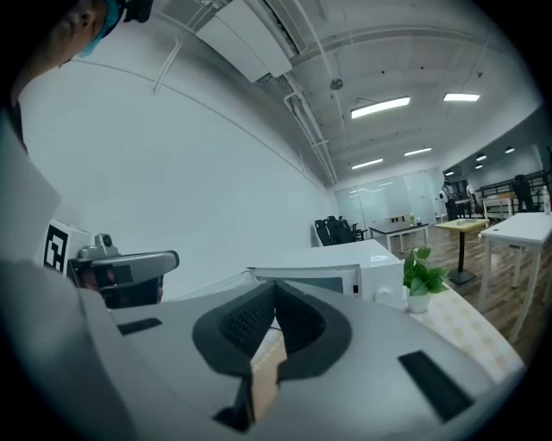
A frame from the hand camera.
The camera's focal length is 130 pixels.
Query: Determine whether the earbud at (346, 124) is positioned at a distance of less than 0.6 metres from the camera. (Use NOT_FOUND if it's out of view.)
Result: NOT_FOUND
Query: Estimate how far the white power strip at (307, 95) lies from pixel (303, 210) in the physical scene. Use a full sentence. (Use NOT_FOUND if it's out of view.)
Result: NOT_FOUND
Query: Is there a microwave in view?
Result: Yep
